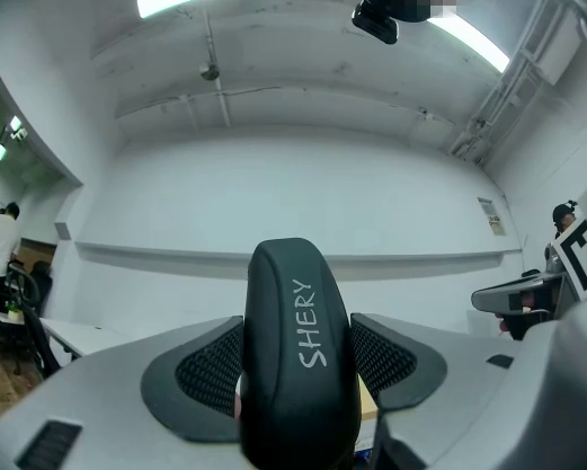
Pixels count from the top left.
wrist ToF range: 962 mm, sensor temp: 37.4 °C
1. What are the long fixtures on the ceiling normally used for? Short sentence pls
They're used to light the room.
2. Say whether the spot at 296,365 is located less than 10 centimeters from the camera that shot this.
yes
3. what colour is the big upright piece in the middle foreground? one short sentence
It's black or very dark grey.
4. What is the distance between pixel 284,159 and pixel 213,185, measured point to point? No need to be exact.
70 centimeters
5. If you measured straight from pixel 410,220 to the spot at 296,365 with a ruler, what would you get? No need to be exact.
160 centimeters
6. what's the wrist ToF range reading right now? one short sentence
The wrist ToF range reads 962 mm.
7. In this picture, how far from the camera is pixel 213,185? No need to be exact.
139 centimeters
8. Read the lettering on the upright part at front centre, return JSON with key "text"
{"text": "SHERY"}
